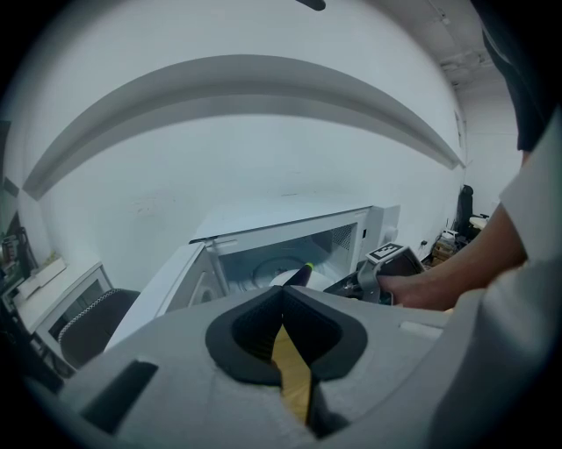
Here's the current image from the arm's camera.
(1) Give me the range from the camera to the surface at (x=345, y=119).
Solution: 0.553 metres
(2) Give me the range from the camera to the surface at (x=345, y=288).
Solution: 0.206 metres
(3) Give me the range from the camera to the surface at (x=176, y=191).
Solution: 0.448 metres
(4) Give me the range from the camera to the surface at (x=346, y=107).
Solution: 0.535 metres
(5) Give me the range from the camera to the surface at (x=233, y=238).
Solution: 0.175 metres
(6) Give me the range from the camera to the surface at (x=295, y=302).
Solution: 0.084 metres
